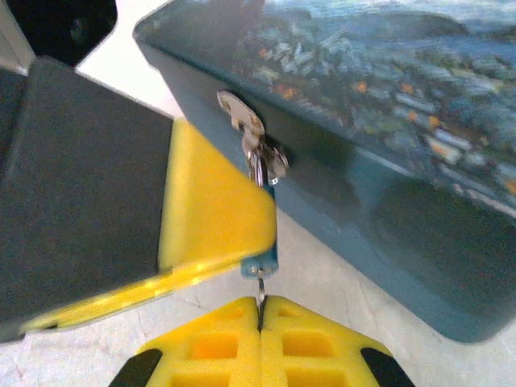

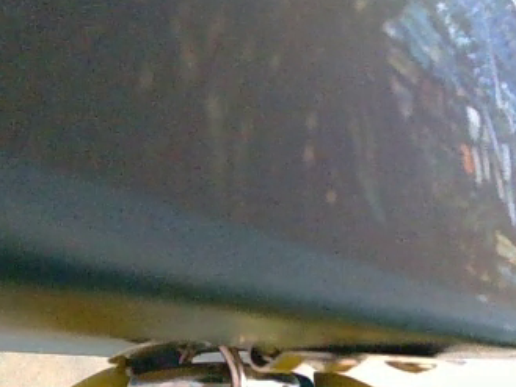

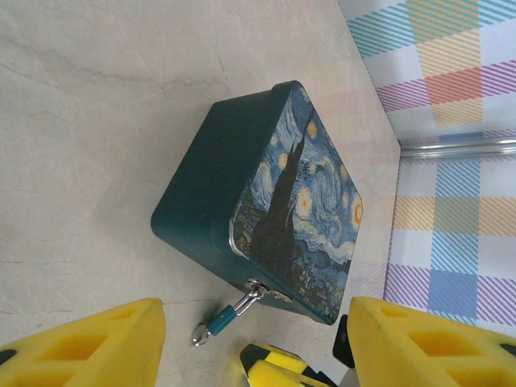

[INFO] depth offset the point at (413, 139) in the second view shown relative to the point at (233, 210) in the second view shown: 2.5 cm
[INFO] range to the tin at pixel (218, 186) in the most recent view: 18.9 cm
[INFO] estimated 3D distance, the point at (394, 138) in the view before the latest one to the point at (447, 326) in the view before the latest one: 2.3 cm
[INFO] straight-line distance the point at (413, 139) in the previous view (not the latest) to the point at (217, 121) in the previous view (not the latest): 3.3 cm
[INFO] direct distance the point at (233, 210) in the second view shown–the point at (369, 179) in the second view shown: 2.1 cm
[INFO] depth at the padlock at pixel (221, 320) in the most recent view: 24.2 cm
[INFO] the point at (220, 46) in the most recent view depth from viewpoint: 26.4 cm
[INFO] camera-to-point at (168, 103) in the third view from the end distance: 28.2 cm
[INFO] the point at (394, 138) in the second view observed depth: 7.0 cm
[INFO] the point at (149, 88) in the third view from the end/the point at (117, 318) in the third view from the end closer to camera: the point at (117, 318) in the third view from the end
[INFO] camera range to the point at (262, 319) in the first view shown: 7.5 cm
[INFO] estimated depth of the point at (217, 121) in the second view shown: 4.9 cm
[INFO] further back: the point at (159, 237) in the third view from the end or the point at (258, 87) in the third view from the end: the point at (258, 87) in the third view from the end
